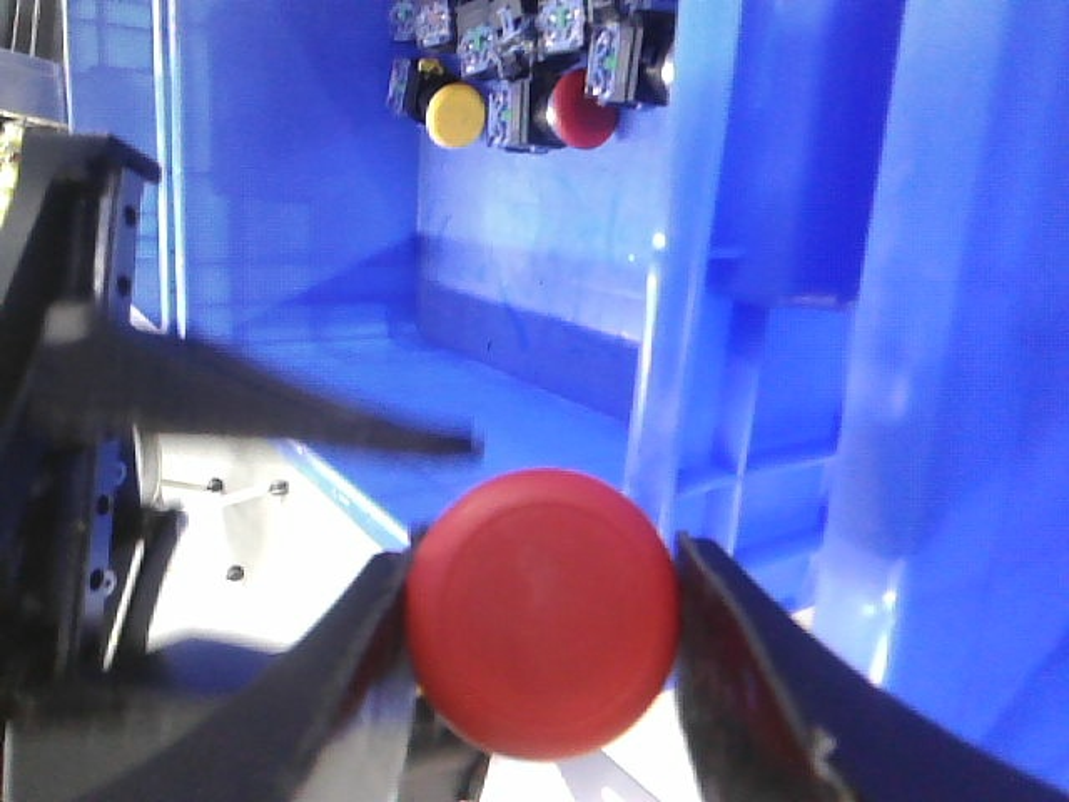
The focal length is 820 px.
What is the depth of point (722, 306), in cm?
17.0
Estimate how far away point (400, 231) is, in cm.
57.4
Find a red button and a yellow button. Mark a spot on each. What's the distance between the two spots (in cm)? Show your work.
Red button: at (543, 597), depth ~ 10.4 cm
Yellow button: at (455, 109), depth ~ 47.3 cm
Gap in the image plane ~ 19.2 cm
Depth gap = 47.3 - 10.4 = 36.9 cm
Total distance = sqrt(gap in the image plane**2 + depth gap**2) = sqrt(19.2**2 + 36.9**2) = 41.6 cm
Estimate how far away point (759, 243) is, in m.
0.165
